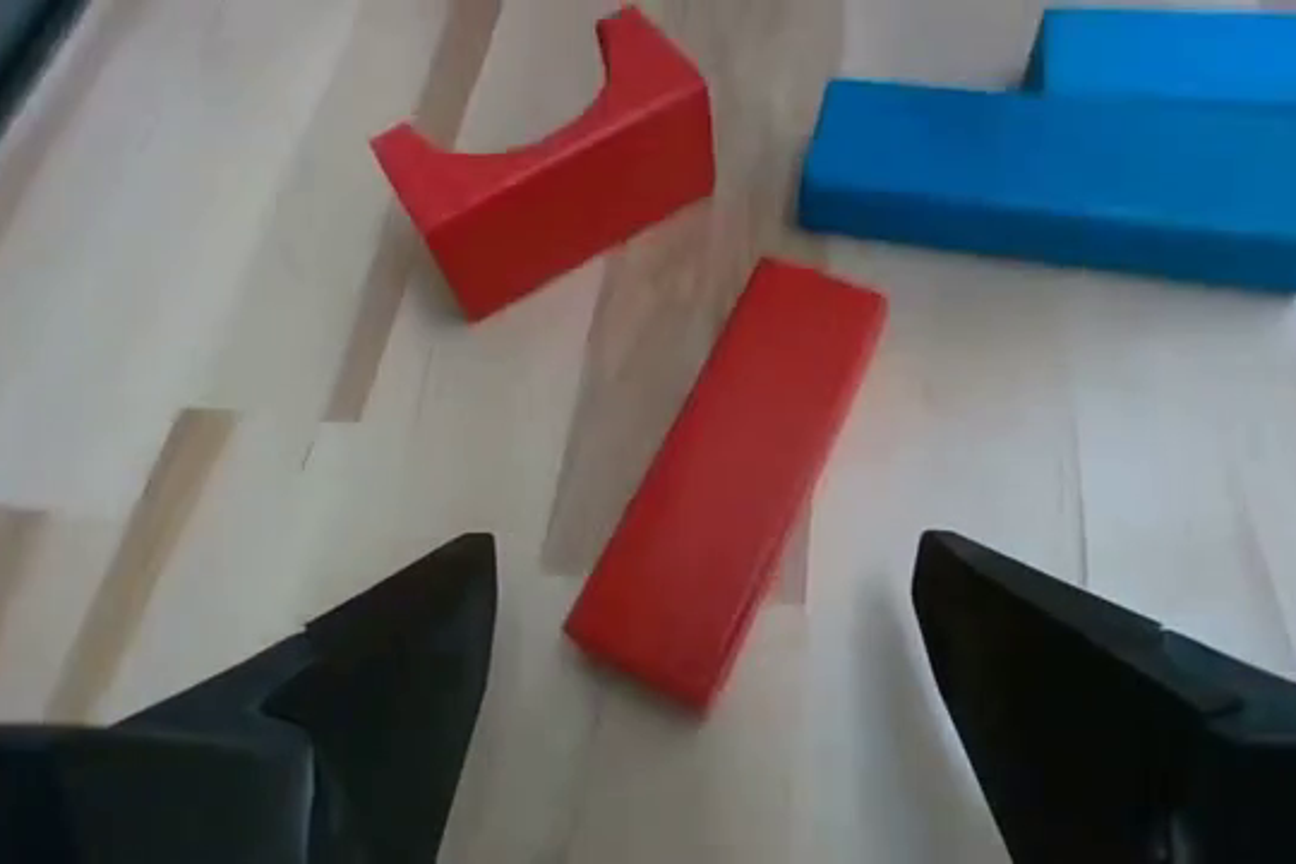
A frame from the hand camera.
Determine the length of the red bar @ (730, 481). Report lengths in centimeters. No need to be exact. 8 cm
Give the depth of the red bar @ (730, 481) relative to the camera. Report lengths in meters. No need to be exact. 0.12 m
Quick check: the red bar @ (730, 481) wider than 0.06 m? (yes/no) no
